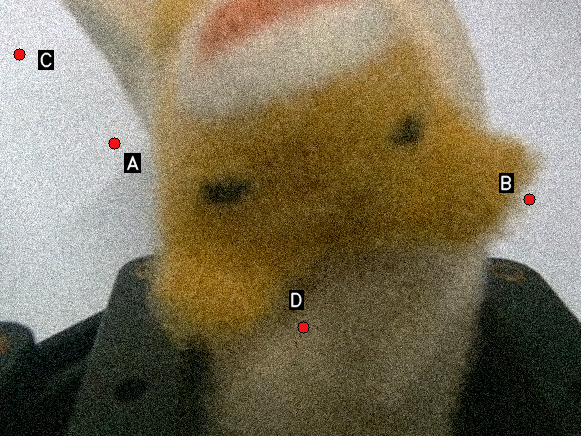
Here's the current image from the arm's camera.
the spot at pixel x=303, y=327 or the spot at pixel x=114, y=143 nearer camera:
the spot at pixel x=303, y=327
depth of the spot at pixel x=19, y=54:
19.5 cm
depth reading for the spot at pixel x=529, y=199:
19.1 cm
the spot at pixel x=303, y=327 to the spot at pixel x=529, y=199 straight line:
17.4 cm
